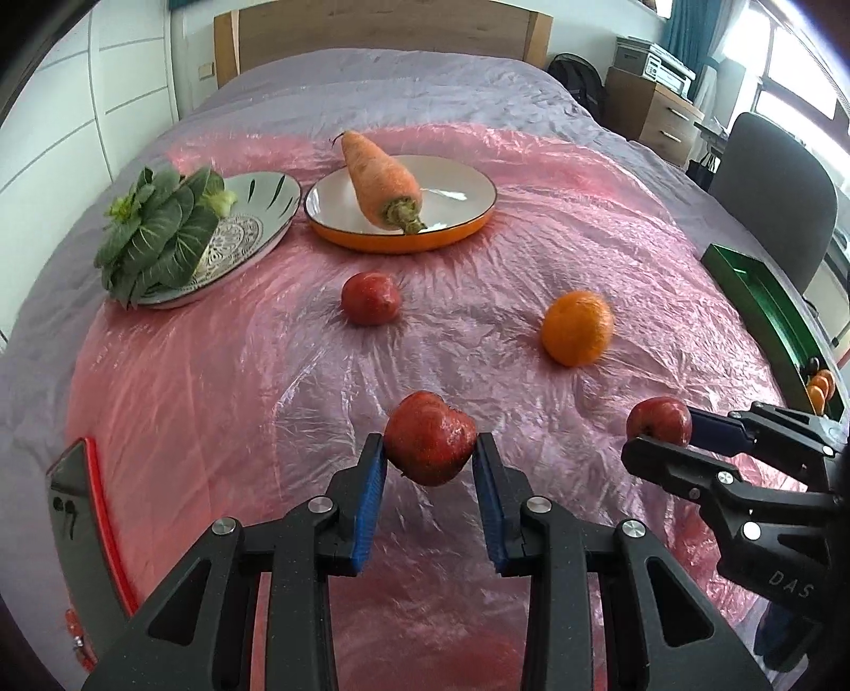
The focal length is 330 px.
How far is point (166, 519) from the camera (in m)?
0.105
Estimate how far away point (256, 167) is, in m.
0.283
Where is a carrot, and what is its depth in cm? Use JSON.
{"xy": [383, 180], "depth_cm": 21.3}
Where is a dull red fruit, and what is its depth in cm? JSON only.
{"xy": [429, 445], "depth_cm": 10.5}
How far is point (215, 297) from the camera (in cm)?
17.6
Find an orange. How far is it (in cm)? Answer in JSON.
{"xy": [576, 328], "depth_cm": 16.3}
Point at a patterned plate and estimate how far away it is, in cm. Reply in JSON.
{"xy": [255, 234], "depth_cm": 25.1}
